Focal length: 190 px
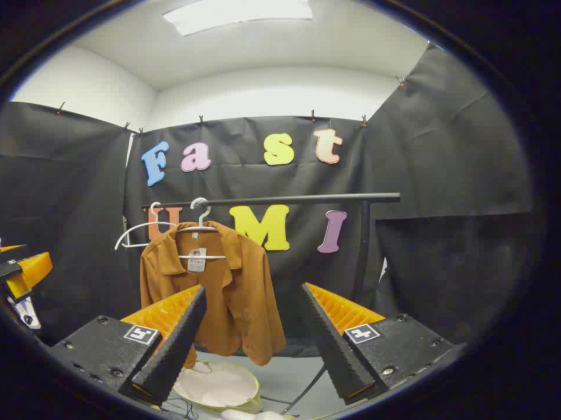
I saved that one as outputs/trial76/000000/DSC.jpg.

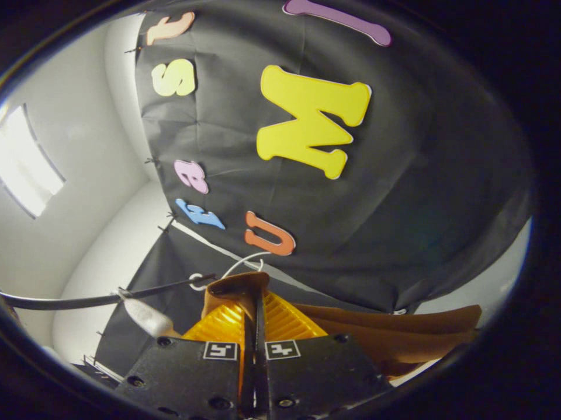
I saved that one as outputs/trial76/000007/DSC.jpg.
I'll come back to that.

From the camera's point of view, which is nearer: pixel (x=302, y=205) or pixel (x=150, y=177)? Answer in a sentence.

Pretty sure it's pixel (x=302, y=205).

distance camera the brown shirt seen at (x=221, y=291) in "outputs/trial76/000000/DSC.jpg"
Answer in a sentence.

Its depth is about 50.7 cm.

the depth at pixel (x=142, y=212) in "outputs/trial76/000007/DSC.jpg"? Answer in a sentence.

Pixel (x=142, y=212) in "outputs/trial76/000007/DSC.jpg" sits about 190.4 cm away.

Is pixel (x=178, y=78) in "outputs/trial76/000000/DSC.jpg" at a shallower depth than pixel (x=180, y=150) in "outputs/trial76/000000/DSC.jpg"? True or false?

False.

